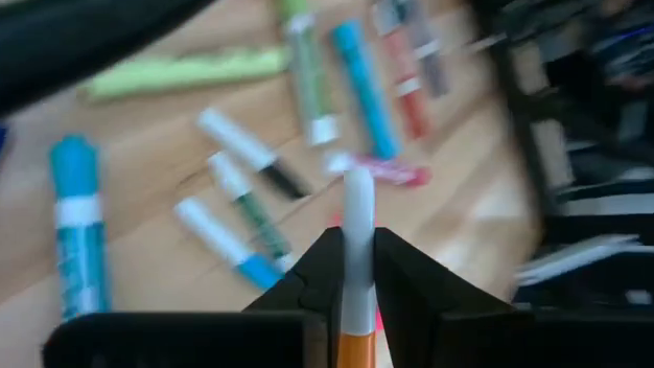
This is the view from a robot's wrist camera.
For this photo, is the spot at pixel (209, 263) or the spot at pixel (454, 77) closer to the camera? -> The spot at pixel (209, 263) sits closer.
In terms of distance from the camera, by what margin does the spot at pixel (272, 243) exceed the spot at pixel (146, 127) in millimeters? Roughly is fine. -> By about 33 millimeters.
Relative to the spot at pixel (138, 161), how far back does the spot at pixel (443, 154) sit in millimeters? Roughly is fine. -> About 198 millimeters.
